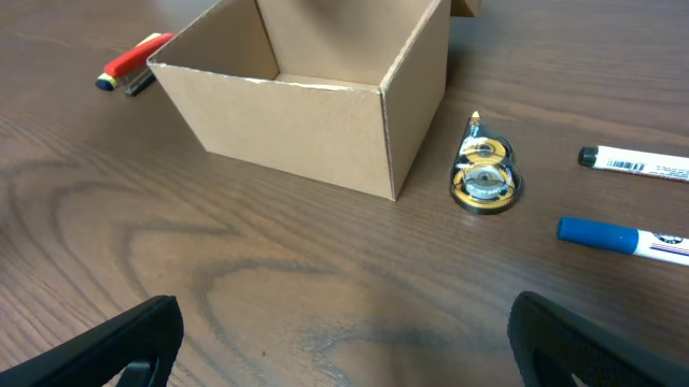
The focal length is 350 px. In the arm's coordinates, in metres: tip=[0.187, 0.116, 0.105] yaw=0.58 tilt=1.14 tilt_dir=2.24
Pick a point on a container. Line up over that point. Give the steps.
Container: pixel (324, 102)
Going straight down, the gripper lands: below the image
Gap right in the image ≈ -0.016 m
Gap up in the image ≈ 0.137 m
Image right, in the arm's axes = (cos(yaw), sin(yaw)) = (cos(0.58), sin(0.58)) = (0.836, 0.548)
Image up, in the arm's axes = (-sin(yaw), cos(yaw)) = (-0.548, 0.836)
Move = gap right × image right + gap up × image up = -0.016 × (0.836, 0.548) + 0.137 × (-0.548, 0.836) = (-0.088, 0.106) m
Target = tip + move = (0.187, 0.116) + (-0.088, 0.106) = (0.099, 0.222) m
Length of the move = √((-0.088)² + 0.106²) = 0.138 m
Lined up to begin with (within 0.02 m)? 0.138 ≥ 0.02, so no
